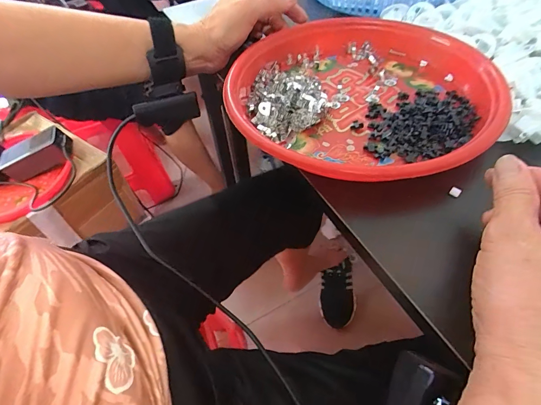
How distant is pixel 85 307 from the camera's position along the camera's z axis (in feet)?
0.717

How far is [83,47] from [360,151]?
265mm

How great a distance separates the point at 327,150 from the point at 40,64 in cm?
26.1

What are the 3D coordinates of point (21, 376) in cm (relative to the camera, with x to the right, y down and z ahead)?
(-12.6, 8.8, 17.0)

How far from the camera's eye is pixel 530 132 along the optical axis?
262mm

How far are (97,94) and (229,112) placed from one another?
2.187 ft

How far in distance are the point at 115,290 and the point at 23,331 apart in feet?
0.297

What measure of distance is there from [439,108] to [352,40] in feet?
0.490

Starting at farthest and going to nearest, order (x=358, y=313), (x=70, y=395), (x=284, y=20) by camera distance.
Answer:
(x=358, y=313) → (x=284, y=20) → (x=70, y=395)

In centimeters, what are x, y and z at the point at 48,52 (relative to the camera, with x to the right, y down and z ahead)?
(-19.3, -13.1, 29.1)

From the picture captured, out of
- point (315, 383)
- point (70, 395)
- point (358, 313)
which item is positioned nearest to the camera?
point (70, 395)

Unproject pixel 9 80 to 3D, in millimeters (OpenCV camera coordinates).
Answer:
(-219, -102, 281)

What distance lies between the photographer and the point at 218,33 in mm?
342

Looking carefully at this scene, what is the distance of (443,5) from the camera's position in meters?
0.384

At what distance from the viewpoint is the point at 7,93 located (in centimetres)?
28.7

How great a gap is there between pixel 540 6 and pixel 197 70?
345 millimetres

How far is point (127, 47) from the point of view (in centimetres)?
31.9

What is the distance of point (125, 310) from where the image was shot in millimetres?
259

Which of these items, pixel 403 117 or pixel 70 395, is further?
pixel 403 117

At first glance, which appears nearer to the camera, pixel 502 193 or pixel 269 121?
pixel 502 193

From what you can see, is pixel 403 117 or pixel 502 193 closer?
pixel 502 193

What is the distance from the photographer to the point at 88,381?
18.7cm

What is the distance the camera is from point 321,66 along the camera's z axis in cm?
37.0
